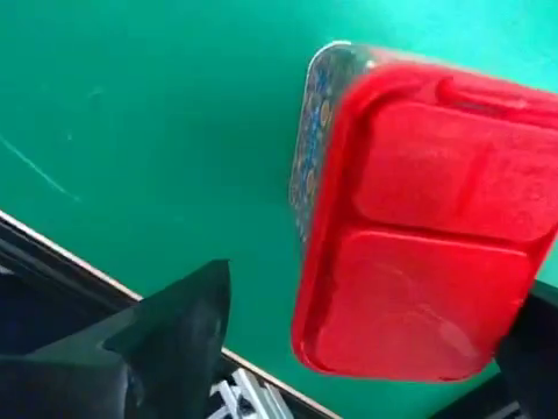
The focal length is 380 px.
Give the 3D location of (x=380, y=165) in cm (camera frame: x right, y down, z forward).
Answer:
(1.7, -0.7, 6.2)

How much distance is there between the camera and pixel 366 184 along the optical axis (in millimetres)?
63

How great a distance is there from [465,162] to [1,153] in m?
0.16

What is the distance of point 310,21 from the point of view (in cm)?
12.7

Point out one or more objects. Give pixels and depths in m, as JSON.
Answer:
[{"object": "red-lidded container", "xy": [442, 221], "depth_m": 0.066}]

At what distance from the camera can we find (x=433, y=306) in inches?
2.95

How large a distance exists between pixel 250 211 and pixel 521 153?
0.12 meters

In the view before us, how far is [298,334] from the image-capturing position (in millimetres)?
82

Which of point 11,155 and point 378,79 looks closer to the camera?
point 378,79

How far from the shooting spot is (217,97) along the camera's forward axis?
14.1cm

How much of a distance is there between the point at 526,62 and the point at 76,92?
0.16 metres

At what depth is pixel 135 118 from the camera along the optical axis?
14.5cm

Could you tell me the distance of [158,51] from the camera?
5.24 inches

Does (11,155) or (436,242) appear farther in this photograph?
(11,155)

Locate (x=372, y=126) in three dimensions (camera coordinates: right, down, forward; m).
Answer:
(0.015, -0.013, 0.059)

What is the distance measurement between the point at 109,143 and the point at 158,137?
1.8 centimetres

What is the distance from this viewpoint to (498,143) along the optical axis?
59mm

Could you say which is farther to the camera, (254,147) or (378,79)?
(254,147)
